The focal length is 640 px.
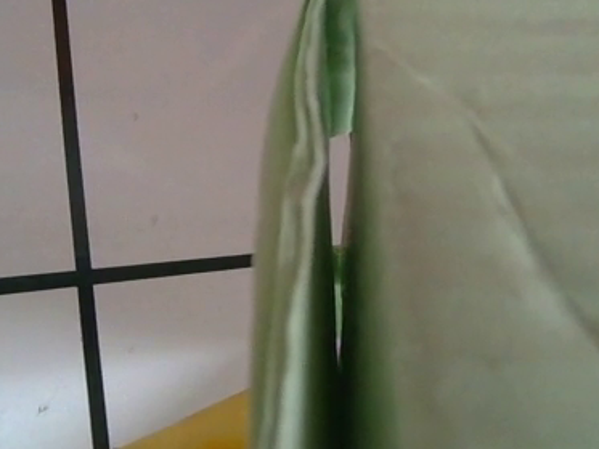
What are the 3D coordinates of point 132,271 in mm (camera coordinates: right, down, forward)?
(-44, 12, 170)

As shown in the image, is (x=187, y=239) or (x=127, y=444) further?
(x=187, y=239)

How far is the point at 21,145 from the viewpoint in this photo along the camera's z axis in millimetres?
160

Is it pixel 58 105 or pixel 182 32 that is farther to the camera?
pixel 182 32

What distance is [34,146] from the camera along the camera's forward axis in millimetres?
162

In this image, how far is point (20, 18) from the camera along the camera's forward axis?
165 millimetres

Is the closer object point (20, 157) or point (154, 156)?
point (20, 157)

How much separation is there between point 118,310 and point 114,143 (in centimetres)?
4.5

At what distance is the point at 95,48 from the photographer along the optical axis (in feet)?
0.578

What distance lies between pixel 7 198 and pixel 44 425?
0.054m

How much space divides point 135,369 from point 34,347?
0.025 metres

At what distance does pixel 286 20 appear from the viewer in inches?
8.67

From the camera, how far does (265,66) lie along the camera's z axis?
8.29 inches

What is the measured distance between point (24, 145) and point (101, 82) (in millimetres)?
28

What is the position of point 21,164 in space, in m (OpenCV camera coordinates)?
(-0.068, -0.015, 0.159)

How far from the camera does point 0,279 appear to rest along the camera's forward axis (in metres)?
0.151

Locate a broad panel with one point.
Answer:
(591, 266)

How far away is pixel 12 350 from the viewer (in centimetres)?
15.0
